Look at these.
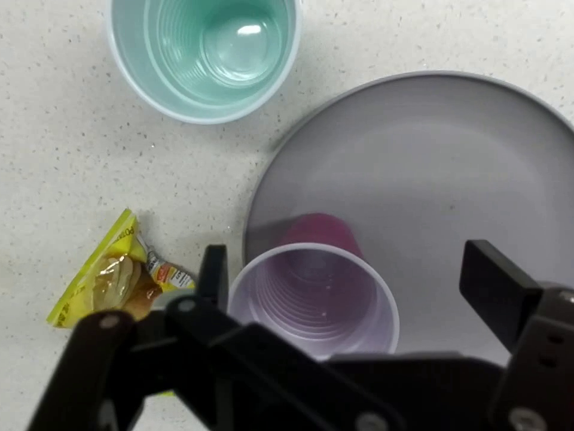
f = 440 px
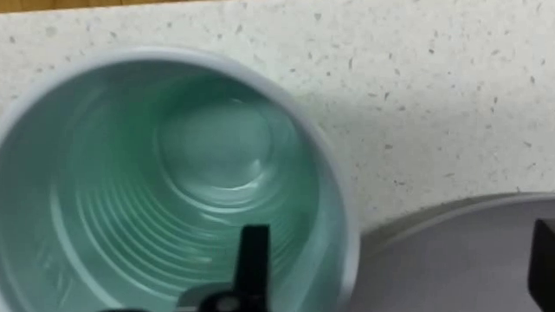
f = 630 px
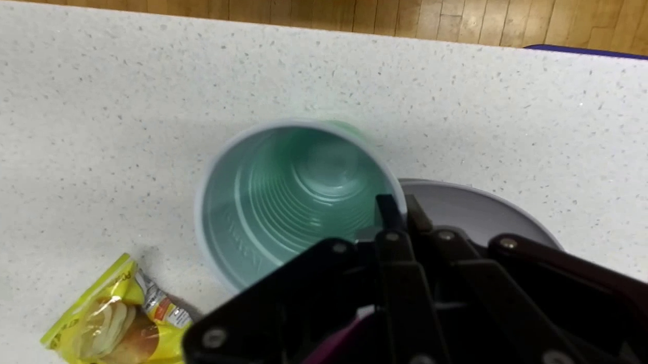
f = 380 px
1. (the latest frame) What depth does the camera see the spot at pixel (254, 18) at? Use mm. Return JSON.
{"estimate_mm": 1068}
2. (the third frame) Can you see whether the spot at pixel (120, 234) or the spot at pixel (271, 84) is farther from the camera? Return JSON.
{"estimate": "spot at pixel (120, 234)"}
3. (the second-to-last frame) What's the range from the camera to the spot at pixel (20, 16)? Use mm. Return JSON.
{"estimate_mm": 257}
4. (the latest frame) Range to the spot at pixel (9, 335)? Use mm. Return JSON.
{"estimate_mm": 358}
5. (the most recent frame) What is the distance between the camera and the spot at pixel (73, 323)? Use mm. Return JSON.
{"estimate_mm": 293}
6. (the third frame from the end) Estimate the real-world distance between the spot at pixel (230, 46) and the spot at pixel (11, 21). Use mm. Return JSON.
{"estimate_mm": 167}
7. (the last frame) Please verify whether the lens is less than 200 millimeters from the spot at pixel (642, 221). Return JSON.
{"estimate": false}
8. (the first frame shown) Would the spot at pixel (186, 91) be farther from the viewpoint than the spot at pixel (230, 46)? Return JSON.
{"estimate": false}
